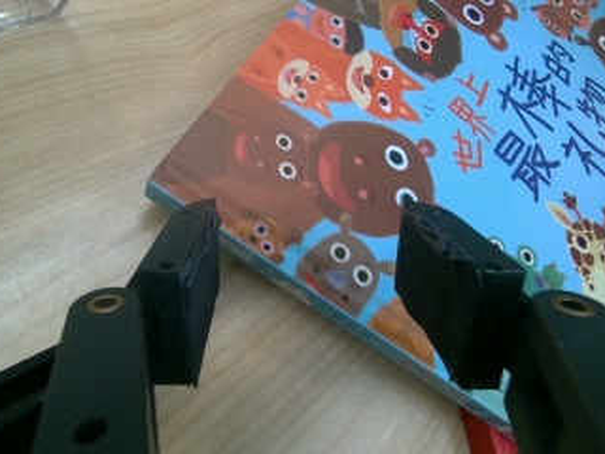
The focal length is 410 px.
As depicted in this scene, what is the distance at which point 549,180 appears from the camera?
6.94 inches

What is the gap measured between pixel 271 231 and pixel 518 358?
2.73 inches

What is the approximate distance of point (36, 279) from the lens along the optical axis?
0.107 meters

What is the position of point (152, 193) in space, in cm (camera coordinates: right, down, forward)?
(-4.0, -0.9, 10.5)

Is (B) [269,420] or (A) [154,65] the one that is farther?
(A) [154,65]

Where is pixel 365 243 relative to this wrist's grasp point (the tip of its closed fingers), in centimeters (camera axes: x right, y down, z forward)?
(1.9, 0.3, 1.7)

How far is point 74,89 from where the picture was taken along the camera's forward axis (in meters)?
0.129

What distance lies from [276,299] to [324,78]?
0.078m

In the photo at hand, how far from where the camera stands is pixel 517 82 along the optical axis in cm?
19.1

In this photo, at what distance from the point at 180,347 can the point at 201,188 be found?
0.046 m

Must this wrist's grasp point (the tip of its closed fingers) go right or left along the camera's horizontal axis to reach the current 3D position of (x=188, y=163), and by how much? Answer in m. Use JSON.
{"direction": "left", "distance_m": 0.030}

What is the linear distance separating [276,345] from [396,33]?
0.131 m

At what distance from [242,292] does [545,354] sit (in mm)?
86

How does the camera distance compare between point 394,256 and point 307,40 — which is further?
point 307,40

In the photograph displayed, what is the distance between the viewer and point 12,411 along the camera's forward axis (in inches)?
2.27

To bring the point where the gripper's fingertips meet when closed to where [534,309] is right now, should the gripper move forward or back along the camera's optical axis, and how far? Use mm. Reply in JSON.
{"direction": "back", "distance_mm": 43}

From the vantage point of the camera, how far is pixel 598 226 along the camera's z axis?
0.588ft

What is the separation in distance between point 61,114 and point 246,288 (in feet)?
0.267

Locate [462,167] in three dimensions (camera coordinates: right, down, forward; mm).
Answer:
(59, -22, 158)

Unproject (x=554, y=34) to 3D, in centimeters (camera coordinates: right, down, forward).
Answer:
(12.7, -9.7, 21.8)

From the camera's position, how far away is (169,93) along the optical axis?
0.142 m

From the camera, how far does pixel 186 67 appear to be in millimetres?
149

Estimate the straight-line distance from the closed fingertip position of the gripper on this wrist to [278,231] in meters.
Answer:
0.012

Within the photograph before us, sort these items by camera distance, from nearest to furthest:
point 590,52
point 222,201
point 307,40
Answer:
point 222,201, point 307,40, point 590,52

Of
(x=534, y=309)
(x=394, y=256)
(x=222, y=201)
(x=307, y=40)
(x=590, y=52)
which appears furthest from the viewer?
(x=590, y=52)

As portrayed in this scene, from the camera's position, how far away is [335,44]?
0.503ft
